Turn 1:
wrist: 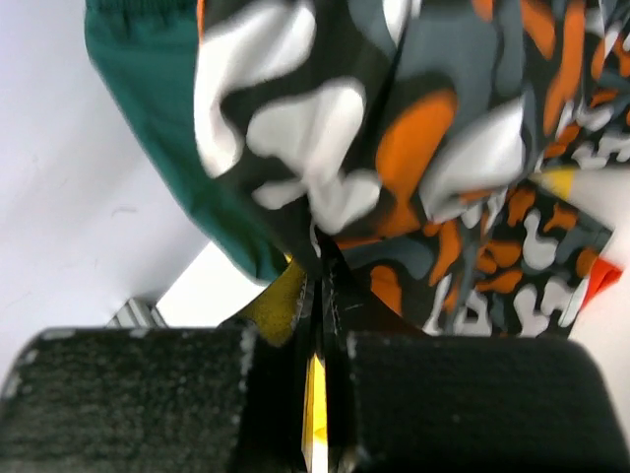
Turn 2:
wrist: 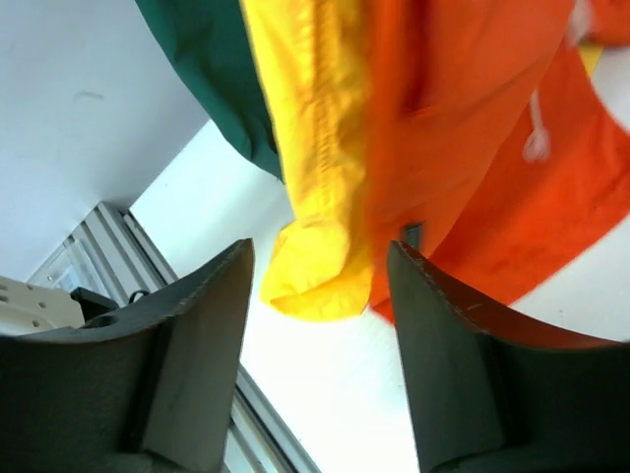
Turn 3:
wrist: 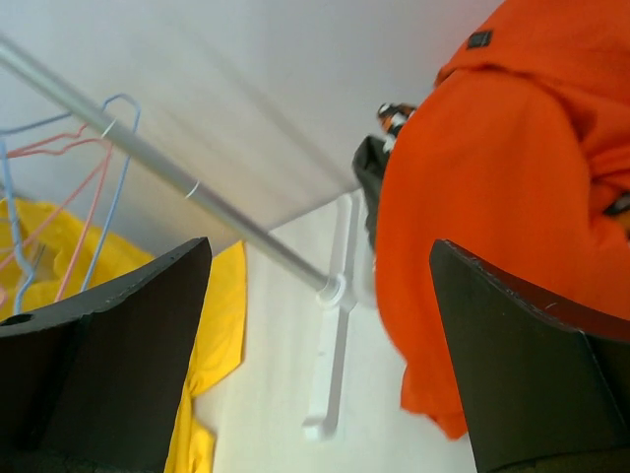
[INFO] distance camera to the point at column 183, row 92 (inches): 21.4
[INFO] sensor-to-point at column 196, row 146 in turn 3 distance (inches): 23.9
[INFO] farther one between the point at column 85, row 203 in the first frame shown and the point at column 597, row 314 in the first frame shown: point at column 85, row 203 in the first frame shown
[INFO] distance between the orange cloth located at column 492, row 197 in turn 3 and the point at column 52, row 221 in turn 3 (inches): 27.8
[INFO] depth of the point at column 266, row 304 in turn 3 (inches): 27.3
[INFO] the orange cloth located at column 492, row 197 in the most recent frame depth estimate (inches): 10.7
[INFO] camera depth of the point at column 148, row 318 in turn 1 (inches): 25.0
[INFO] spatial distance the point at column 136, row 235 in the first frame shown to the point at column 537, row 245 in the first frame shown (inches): 21.4
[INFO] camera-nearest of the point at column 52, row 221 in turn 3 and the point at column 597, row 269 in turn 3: point at column 597, row 269 in turn 3
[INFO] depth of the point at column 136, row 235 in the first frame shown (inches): 23.4
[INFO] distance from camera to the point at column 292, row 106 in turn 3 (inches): 21.1
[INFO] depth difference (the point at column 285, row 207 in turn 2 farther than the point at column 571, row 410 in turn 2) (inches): 17.3
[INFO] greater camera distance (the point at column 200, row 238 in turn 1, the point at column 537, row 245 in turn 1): point at column 200, row 238 in turn 1
